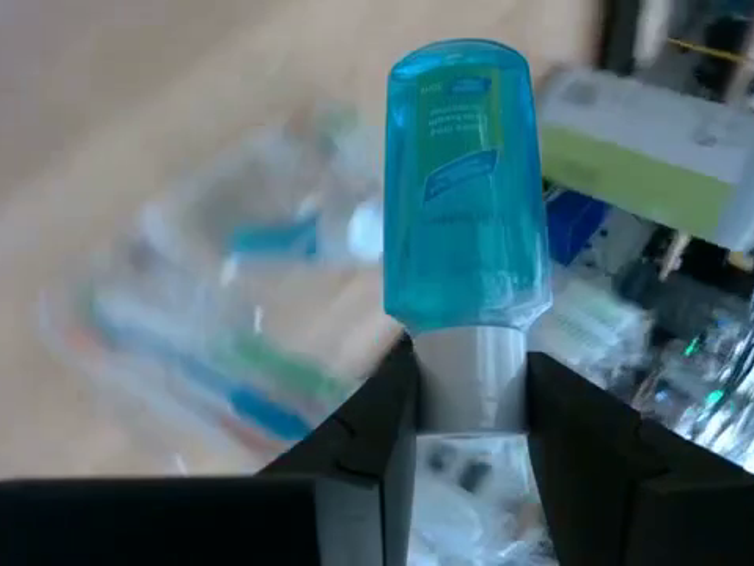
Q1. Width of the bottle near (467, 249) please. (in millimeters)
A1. 31 mm

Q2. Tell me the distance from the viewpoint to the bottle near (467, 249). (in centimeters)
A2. 9.4 cm

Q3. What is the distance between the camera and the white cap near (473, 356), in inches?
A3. 3.7 in

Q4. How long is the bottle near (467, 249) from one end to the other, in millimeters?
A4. 76 mm

